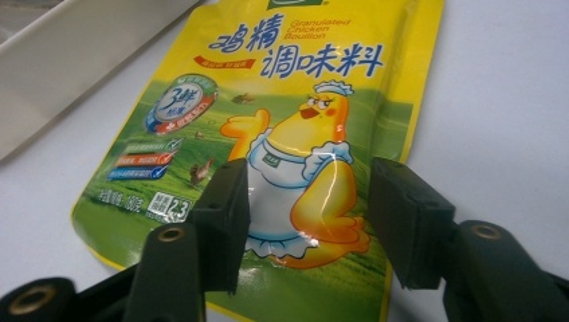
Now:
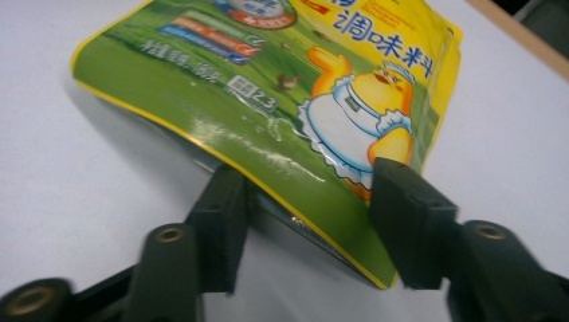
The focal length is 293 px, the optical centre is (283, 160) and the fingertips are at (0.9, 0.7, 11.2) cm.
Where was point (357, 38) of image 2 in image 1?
[285, 73]
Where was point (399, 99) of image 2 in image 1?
[329, 128]
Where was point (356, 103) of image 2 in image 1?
[275, 158]
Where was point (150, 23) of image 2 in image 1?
[104, 172]
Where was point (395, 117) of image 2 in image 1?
[324, 151]
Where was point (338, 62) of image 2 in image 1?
[254, 121]
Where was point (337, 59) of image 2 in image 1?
[253, 119]
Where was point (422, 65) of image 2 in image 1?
[362, 62]
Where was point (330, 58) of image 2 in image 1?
[245, 122]
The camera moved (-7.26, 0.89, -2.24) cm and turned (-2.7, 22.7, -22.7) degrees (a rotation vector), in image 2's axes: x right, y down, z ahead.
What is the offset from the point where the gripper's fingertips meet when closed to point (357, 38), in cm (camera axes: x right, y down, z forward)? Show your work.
Match in image 1: (285, 73)
Lens distortion: small
Without the rotation = (285, 73) rotated by (2.7, -22.7, 22.7) degrees = (206, 37)
Parallax in x = 206 − 357 = -151 px
Pixels from centre = 206 − 283 = -77 px
Depth = (focal length × move right − pixels from centre × move ahead) / parallax = (293 × (-7.26) − (-77) × (-2.24)) / (-151) = (-2127.18 − 172.48) / (-151) = -2299.66 / (-151) = 15.2 cm
Right of the camera = (x − centre x) × depth / focal length = (357 − 283) × 15.2 / 293 = 3.8 cm
Down from the camera = (y − centre y) × depth / focal length = (38 − 160) × 15.2 / 293 = -6.3 cm
Offset = (right, down, depth) − fingertips = (3.8, -6.3, 15.2) − (0.9, 0.7, 11.2) = (2.9, -7.0, 4.0) cm
Would closing now pinch that exact spot? no
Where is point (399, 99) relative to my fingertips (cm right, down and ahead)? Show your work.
Match in image 1: (329, 128)
Lens distortion: small
Without the rotation = (329, 128) rotated by (2.7, -22.7, 22.7) degrees = (226, 111)
Parallax in x = 226 − 399 = -173 px
Pixels from centre = 226 − 283 = -57 px
Depth = (focal length × move right − pixels from centre × move ahead) / parallax = (293 × (-7.26) − (-57) × (-2.24)) / (-173) = (-2127.18 − 127.68) / (-173) = -2254.86 / (-173) = 13.0 cm
Right of the camera = (x − centre x) × depth / focal length = (399 − 283) × 13.0 / 293 = 5.1 cm
Down from the camera = (y − centre y) × depth / focal length = (99 − 160) × 13.0 / 293 = -2.7 cm
Offset = (right, down, depth) − fingertips = (5.1, -2.7, 13.0) − (0.9, 0.7, 11.2) = (4.2, -3.4, 1.8) cm
Would closing now pinch that exact spot? no
